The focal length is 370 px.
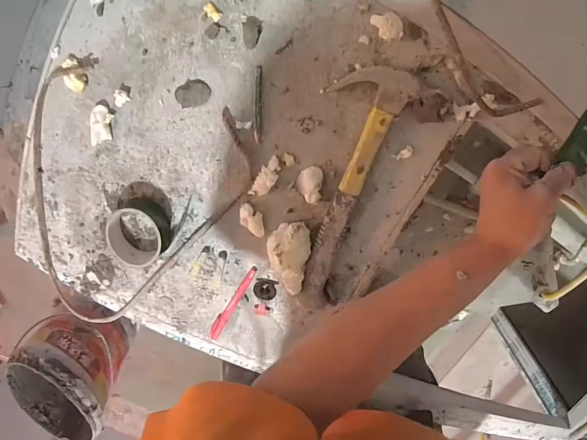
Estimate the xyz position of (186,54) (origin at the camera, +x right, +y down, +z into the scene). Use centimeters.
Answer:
(-13.8, -19.7, 40.7)

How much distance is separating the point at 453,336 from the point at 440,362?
0.450ft

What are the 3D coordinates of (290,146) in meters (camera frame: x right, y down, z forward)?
(-0.006, -0.087, 0.443)

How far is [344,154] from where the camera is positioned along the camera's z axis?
445 millimetres

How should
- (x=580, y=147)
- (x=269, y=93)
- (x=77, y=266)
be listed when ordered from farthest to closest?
1. (x=77, y=266)
2. (x=269, y=93)
3. (x=580, y=147)

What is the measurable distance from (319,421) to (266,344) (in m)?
0.26

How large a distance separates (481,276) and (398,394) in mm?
384

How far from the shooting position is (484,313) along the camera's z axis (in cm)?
129.1

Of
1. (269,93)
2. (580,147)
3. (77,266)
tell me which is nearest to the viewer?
(580,147)

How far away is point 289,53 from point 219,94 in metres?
0.09

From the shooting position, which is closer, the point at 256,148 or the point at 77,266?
the point at 256,148

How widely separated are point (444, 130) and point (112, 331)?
92.1 cm

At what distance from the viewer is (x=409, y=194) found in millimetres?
458

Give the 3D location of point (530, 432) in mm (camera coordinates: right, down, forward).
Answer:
(529, 498, 636)

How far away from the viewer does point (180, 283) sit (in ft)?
1.72

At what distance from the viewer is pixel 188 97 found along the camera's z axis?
41.8 centimetres

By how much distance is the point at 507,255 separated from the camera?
0.31m

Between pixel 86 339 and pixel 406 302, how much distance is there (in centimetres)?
84.3

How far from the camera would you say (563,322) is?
4.473 feet

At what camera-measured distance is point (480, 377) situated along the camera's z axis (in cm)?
131.9

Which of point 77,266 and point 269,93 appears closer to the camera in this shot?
point 269,93

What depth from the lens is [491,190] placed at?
0.33 meters
